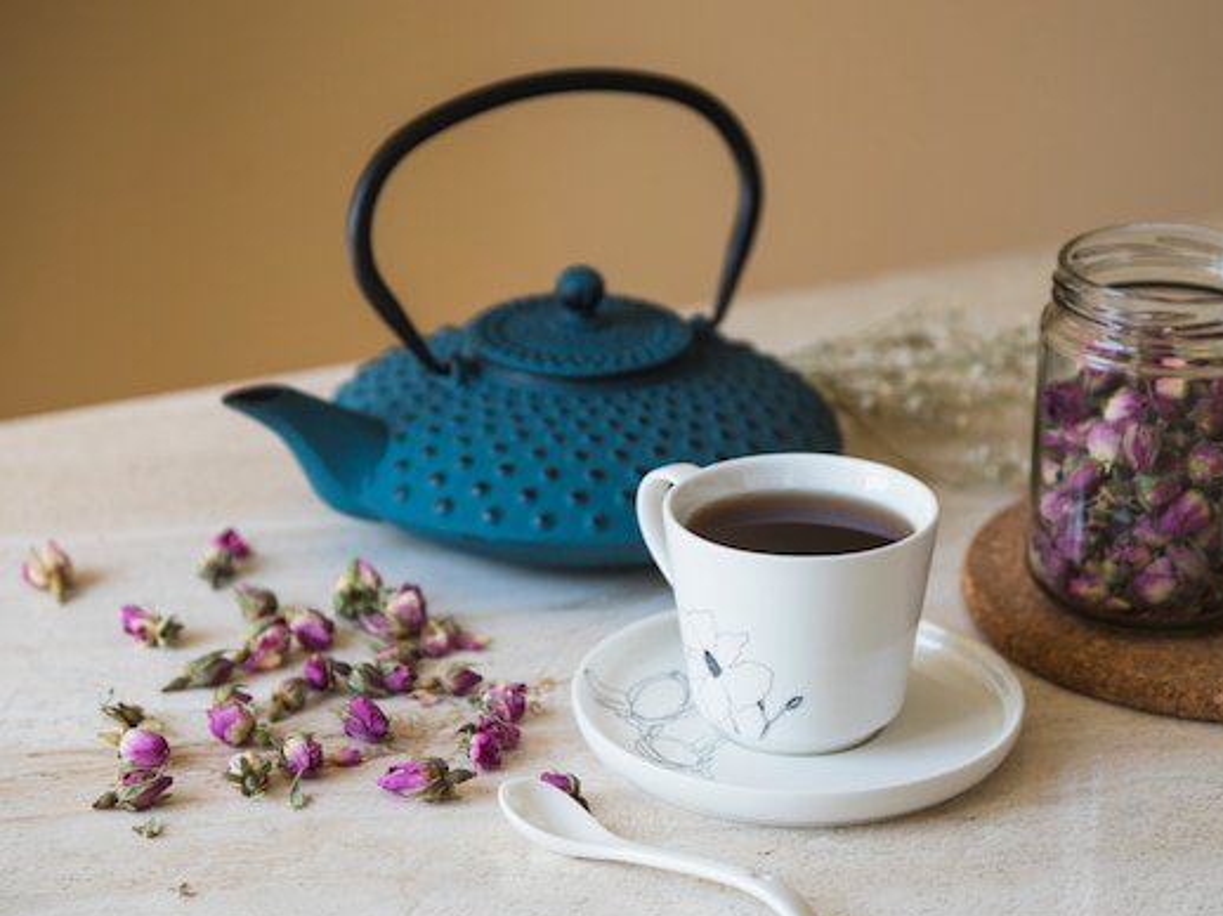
[request] Please tell me whether the teal teapot or the white saucer is farther from the camera.
[reply] The teal teapot
[request] Quick check: width of the teal teapot in millimetres?
[reply] About 174 millimeters
[request] distance camera the white ceramic spoon
I need it in millimetres.
[reply] About 806 millimeters
[request] How long do you think the white saucer is in millimetres?
[reply] About 134 millimeters
[request] what length is the teapot lid
I need it in millimetres.
[reply] About 82 millimeters
[request] How far off is the white ceramic cup seen at x=794, y=605 from the teapot lid seen at x=579, y=331 in millimetres?
[reply] About 240 millimeters
[request] Before I do anything, I need to know how wide the white ceramic cup is. I need it in millimetres.
[reply] About 82 millimeters
[request] Estimate the camera's range to the white ceramic cup. I need it in millimetres.
[reply] About 812 millimeters
